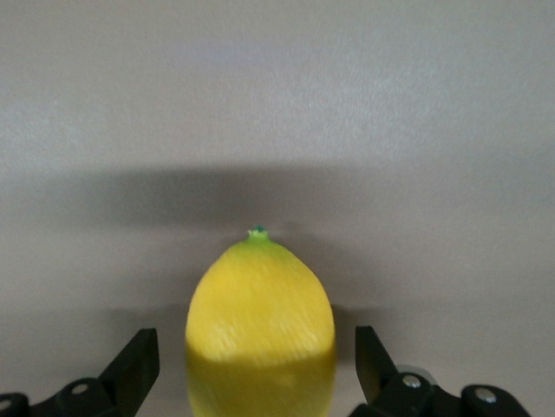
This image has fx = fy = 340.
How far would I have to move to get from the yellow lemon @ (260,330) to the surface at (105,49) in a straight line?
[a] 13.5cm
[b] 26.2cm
a
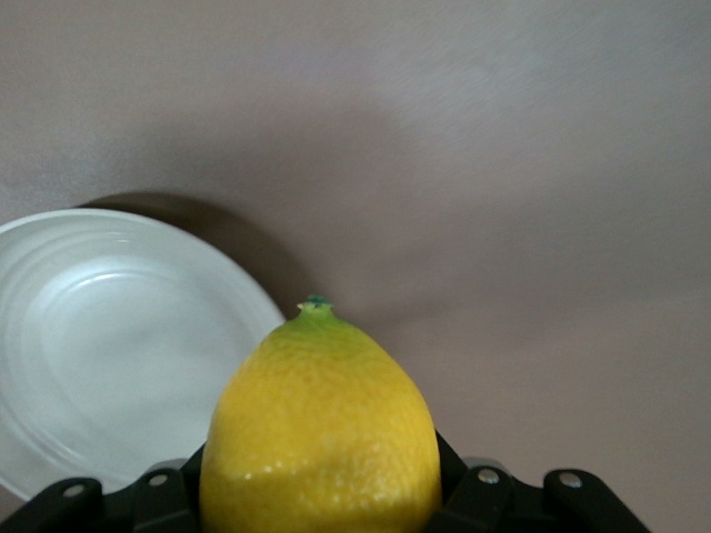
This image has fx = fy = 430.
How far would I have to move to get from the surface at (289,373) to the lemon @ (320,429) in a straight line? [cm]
1.7cm
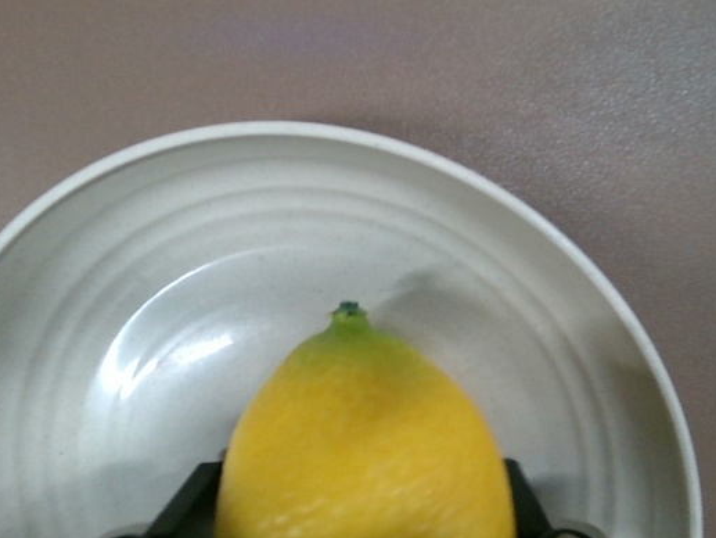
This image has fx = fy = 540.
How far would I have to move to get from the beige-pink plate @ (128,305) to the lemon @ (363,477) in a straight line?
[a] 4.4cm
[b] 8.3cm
b
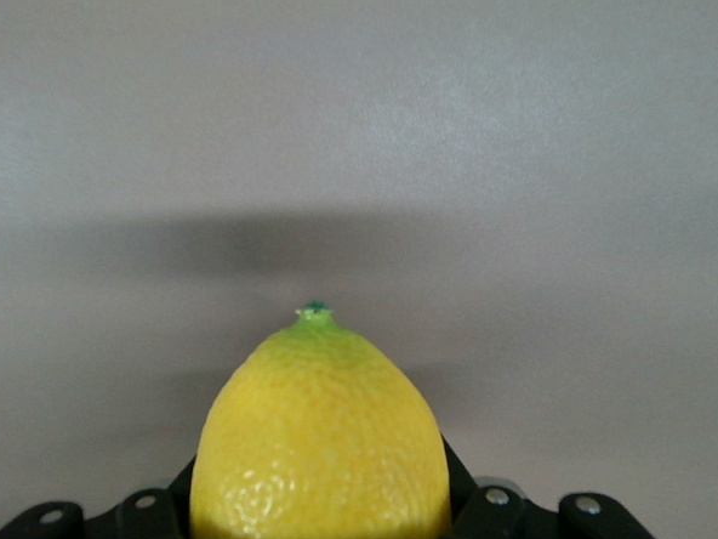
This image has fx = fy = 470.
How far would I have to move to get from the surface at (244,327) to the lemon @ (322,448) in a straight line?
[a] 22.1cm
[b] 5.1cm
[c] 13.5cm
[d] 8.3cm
c
